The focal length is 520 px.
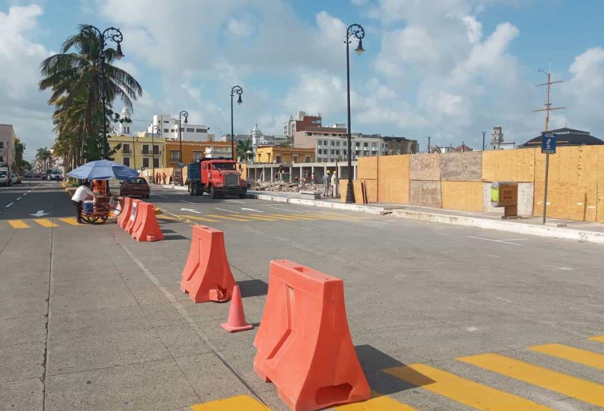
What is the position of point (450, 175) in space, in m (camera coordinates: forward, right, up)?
(23.59, 6.75, 1.35)

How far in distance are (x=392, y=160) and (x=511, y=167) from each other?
810 centimetres

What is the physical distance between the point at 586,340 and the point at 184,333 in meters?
4.46

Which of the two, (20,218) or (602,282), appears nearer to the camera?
(602,282)

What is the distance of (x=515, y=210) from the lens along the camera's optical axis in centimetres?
1856

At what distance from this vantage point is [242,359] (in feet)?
16.7

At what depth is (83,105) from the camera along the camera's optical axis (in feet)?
143

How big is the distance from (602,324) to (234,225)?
43.1 ft

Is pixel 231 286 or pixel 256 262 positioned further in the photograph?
pixel 256 262

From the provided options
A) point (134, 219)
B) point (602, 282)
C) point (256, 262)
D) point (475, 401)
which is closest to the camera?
point (475, 401)

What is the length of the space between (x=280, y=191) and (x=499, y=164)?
2922 cm

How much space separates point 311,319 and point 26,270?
771cm

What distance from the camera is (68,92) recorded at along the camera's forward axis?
1574 inches

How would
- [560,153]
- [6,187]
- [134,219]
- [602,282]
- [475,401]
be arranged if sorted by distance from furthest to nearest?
[6,187] → [560,153] → [134,219] → [602,282] → [475,401]

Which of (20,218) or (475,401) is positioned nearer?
(475,401)

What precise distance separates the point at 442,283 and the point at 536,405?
4.57 meters

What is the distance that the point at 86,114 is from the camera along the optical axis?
128 ft

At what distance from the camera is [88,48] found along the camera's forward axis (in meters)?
35.6

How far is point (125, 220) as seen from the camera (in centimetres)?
1686

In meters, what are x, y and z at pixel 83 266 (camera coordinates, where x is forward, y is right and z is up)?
(10.14, -4.25, -1.18)

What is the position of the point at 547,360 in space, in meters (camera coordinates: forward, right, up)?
(5.12, 2.42, -1.52)

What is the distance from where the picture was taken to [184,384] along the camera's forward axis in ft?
14.8

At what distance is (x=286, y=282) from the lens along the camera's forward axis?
459 centimetres
